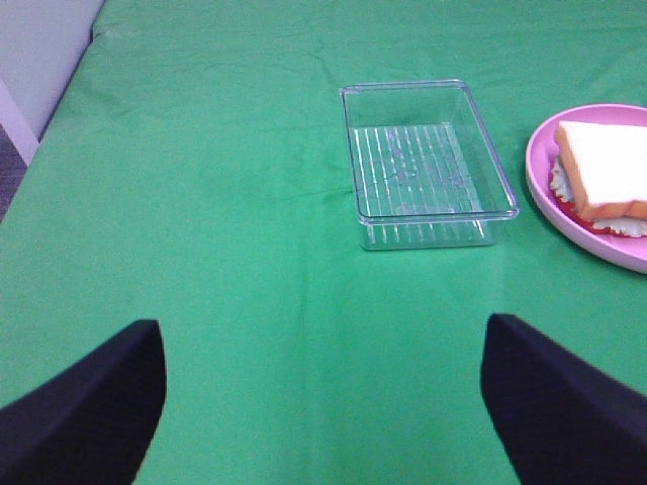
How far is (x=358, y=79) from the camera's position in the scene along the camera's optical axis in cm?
61.9

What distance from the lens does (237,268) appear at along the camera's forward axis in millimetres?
434

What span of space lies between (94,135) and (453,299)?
0.414m

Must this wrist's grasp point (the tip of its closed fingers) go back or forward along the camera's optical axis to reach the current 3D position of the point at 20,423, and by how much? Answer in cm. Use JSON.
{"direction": "back", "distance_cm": 4.6}

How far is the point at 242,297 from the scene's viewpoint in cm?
41.4

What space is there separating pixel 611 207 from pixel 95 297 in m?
0.434

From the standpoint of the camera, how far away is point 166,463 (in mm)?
333

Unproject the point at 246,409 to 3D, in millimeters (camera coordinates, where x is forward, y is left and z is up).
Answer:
(355, 53, -134)

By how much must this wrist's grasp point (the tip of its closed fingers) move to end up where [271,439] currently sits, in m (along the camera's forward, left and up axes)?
(0.222, 0.034, -0.117)

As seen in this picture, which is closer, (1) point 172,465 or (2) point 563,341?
(1) point 172,465

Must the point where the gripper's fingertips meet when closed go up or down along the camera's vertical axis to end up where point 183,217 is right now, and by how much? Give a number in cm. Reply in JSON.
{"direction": "up", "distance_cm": 3.4}

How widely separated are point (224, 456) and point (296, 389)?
64mm

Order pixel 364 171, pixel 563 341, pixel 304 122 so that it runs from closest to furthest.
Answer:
pixel 563 341
pixel 364 171
pixel 304 122

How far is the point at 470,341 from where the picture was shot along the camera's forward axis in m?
0.389

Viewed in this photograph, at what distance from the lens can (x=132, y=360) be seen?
0.102 m

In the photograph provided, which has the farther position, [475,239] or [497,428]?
[475,239]

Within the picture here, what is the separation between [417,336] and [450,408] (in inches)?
2.26

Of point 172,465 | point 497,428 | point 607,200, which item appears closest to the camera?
point 497,428

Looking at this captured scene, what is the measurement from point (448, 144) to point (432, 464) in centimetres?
32.2

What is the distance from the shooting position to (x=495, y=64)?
2.097 ft

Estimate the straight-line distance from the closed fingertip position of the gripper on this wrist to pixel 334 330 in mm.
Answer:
280

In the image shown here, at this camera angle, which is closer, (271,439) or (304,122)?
(271,439)

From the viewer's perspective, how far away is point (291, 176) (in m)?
0.508

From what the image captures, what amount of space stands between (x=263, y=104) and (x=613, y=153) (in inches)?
14.32

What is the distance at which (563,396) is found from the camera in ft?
0.283

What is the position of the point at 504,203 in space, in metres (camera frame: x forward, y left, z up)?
(0.428, -0.157, 0.014)

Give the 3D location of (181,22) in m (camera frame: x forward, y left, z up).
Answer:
(0.709, 0.197, 0.279)
